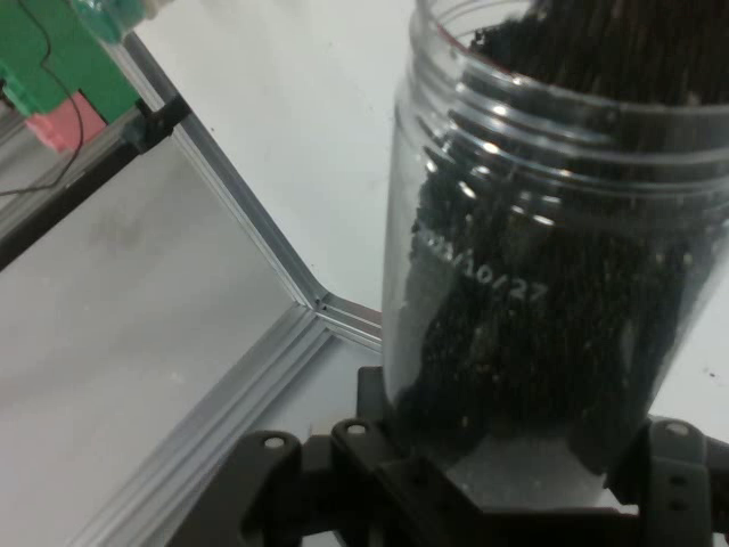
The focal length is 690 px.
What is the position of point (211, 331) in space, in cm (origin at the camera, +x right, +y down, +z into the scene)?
(-29.3, 11.0, 131.5)

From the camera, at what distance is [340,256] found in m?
0.721

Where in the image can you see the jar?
(546, 250)

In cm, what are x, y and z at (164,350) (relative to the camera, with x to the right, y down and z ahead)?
(-38.5, 14.8, 133.0)

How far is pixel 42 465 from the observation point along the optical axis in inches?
47.21

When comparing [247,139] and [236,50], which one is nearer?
[236,50]

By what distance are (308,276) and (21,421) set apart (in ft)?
2.277

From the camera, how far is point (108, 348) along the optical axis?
142.0cm

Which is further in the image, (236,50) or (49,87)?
(49,87)

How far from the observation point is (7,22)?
7.846 ft

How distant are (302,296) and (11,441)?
658mm

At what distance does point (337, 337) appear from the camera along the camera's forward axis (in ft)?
3.631

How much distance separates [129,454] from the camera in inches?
44.71

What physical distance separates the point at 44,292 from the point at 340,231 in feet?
4.373

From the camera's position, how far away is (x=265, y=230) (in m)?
1.006

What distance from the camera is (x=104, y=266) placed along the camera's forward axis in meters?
1.732

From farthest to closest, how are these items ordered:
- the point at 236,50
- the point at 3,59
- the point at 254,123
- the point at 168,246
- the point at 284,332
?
the point at 3,59, the point at 168,246, the point at 284,332, the point at 254,123, the point at 236,50

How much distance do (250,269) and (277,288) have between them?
0.429 ft
